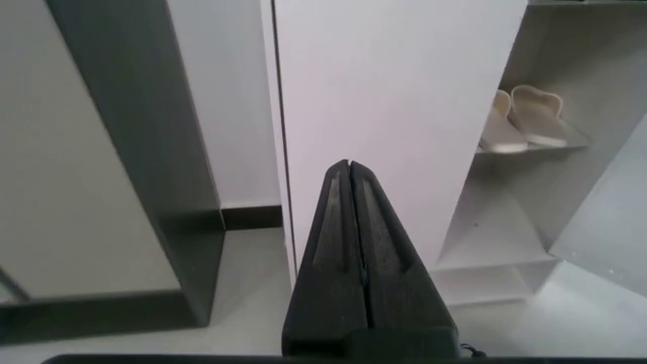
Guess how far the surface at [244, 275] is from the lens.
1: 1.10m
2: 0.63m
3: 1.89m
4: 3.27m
2

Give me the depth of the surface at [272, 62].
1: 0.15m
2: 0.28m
2

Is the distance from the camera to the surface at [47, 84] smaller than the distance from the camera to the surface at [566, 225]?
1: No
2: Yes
2

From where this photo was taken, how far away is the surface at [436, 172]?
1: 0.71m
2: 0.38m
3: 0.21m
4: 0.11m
2

